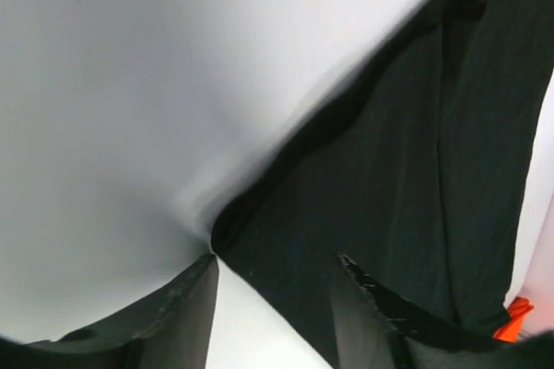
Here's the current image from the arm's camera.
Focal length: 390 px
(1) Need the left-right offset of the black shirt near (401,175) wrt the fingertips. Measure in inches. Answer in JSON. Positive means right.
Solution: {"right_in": 3.0}
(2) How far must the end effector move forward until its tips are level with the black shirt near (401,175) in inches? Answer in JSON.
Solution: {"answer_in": 3.0}
